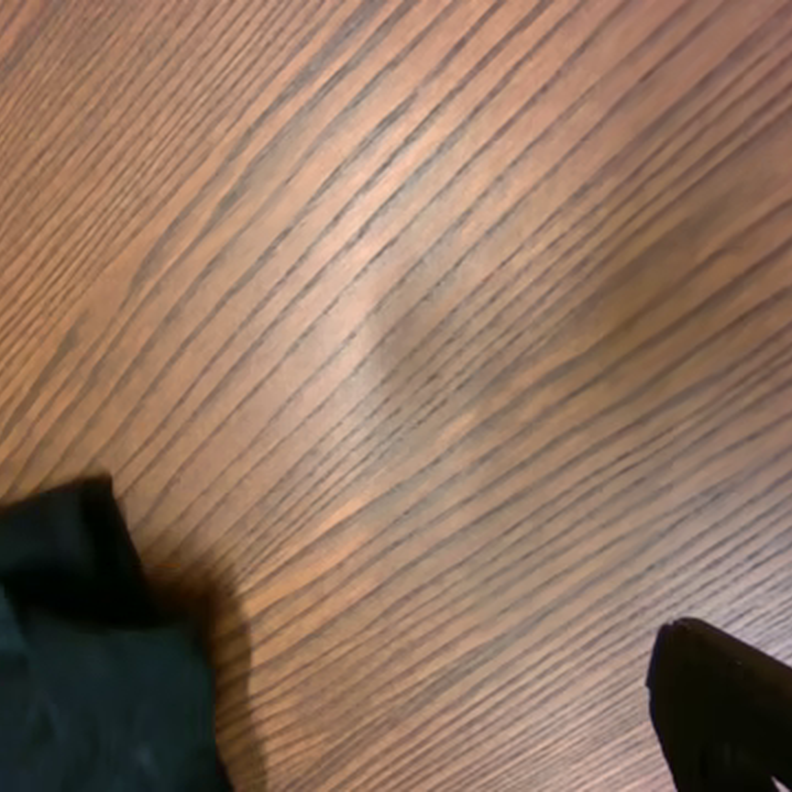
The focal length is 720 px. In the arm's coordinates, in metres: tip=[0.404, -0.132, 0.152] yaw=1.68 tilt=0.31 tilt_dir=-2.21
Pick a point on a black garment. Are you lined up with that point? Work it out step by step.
Black garment: pixel (113, 685)
Where the gripper would land: (425, 397)
Offset right in the image ≈ -0.113 m
Offset up in the image ≈ -0.117 m
Image right, in the arm's axes = (cos(yaw), sin(yaw)) = (cos(1.68), sin(1.68)) = (-0.109, 0.994)
Image up, in the arm's axes = (-sin(yaw), cos(yaw)) = (-0.994, -0.109)
Move = offset right * image right + offset up * image up = -0.113 * (-0.109, 0.994) + (-0.117) * (-0.994, -0.109) = (0.129, -0.100) m
Target = tip + move = (0.404, -0.132) + (0.129, -0.100) = (0.533, -0.232) m
Length of the move = sqrt(0.129^2 + (-0.100)^2) = 0.163 m
Lined up (within 0.02 m)? 0.163 >= 0.02, so no
